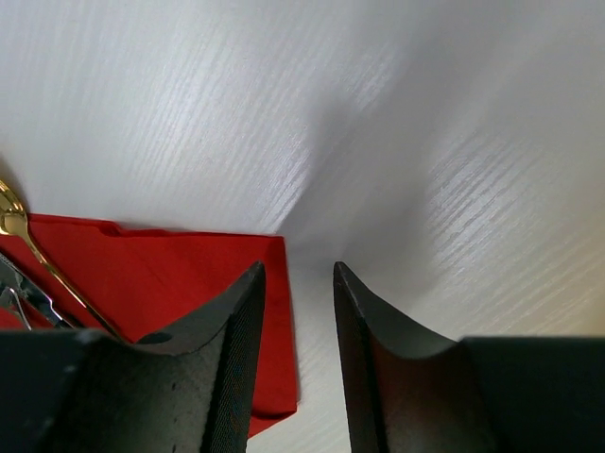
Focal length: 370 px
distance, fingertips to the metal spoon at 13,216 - 14.4 cm
